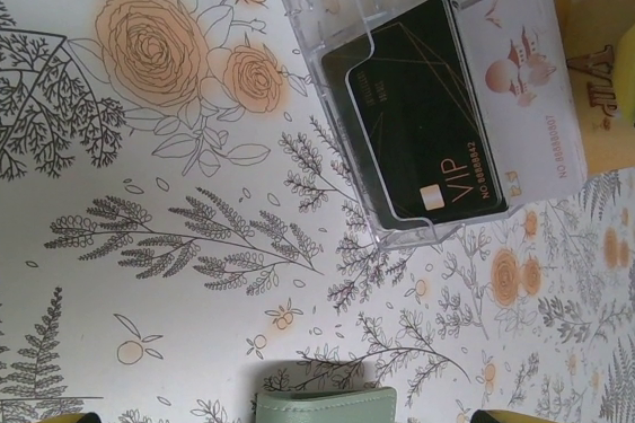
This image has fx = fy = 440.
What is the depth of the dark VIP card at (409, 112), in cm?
17.5
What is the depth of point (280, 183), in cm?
18.4
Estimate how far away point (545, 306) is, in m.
0.337
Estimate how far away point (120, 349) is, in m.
0.143
